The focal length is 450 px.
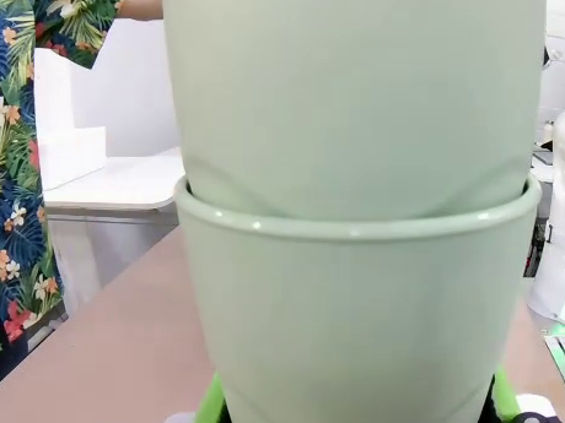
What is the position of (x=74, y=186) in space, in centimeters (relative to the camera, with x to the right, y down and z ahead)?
(-64.5, -8.0, 128.1)

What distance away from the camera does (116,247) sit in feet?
7.113

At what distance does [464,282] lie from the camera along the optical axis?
6.9 cm

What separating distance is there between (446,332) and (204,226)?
4.6 centimetres

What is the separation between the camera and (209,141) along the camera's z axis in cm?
7.1

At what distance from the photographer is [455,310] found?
0.070 m

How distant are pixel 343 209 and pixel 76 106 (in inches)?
81.19

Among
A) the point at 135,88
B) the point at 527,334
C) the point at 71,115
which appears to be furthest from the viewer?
the point at 135,88

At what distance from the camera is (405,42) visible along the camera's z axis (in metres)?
0.056

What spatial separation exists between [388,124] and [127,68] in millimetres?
2448

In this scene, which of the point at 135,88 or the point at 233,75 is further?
the point at 135,88

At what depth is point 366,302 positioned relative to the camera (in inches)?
2.67

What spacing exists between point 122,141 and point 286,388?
7.667ft

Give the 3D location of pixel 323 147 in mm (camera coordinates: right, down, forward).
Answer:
(6, -9, 62)

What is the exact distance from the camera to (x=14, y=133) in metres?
0.536

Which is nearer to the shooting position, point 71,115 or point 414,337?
point 414,337

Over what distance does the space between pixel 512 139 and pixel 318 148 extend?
0.033 meters

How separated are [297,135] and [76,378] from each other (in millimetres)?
464

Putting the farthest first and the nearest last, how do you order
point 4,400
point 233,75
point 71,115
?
point 71,115 → point 4,400 → point 233,75

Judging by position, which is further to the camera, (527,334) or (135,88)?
(135,88)

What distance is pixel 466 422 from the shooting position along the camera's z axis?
0.088 meters

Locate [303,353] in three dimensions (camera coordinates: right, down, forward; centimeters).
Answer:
(0.4, 2.5, 7.4)

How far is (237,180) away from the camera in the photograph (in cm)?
7.0
